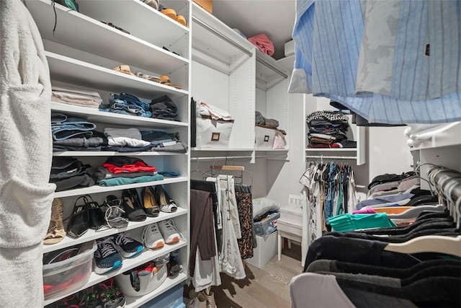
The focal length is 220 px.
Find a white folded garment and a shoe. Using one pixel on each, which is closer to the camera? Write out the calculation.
White folded garment: at (124, 137), depth: about 118.6 cm
Shoe: at (55, 223), depth: about 102.1 cm
Compare the depths: 102.1 < 118.6
Closer to the camera: shoe
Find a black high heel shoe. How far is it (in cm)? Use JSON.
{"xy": [78, 221], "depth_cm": 109.1}
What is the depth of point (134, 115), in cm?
121.6
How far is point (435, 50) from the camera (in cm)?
45.5
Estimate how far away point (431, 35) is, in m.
0.456
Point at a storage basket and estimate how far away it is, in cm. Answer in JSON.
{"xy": [68, 272], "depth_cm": 100.3}
